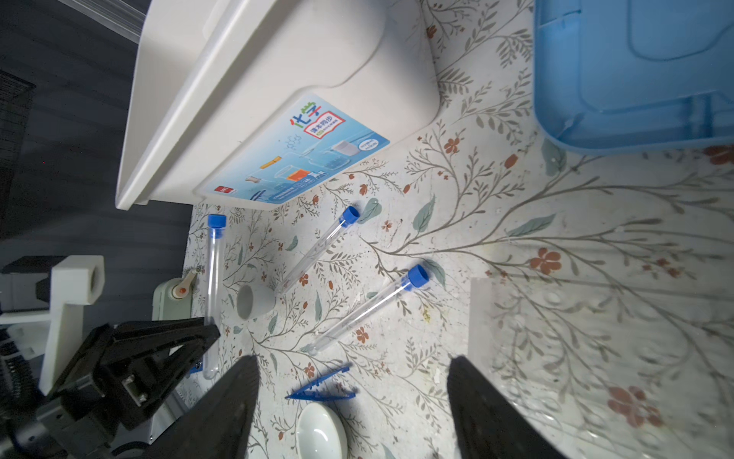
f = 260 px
Of the blue lid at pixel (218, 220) or the blue-capped test tube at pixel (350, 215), which would a right-moving sweep hit last?
A: the blue lid
B: the blue-capped test tube
B
If a tracker's offset is estimated x minus true x (rightward positive), and it put the estimate on the blue lid when the truth was the blue-capped test tube, is the offset positive or negative?
A: positive
B: negative
B
Would a rule saying the gripper must be to the right of the white cup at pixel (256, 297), in the camera's view, be satisfied?
A: yes
B: no
A
